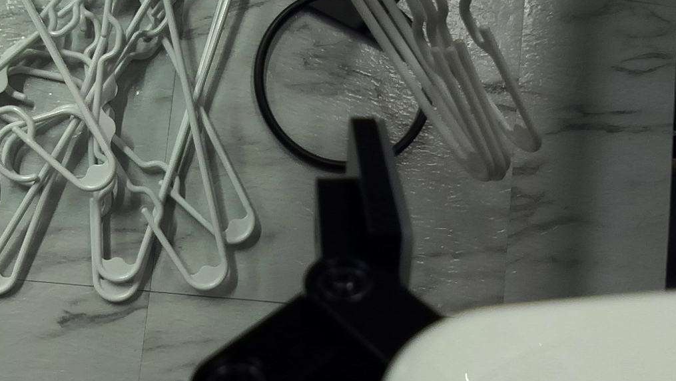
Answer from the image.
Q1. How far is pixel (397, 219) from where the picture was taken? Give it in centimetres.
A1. 11.2 cm

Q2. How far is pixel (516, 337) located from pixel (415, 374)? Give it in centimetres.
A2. 1.1 cm

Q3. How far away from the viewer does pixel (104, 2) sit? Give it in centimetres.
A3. 57.0 cm

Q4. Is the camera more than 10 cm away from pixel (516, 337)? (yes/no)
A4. no

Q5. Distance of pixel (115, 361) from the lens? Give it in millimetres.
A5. 575 mm

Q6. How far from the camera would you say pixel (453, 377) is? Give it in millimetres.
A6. 73 mm

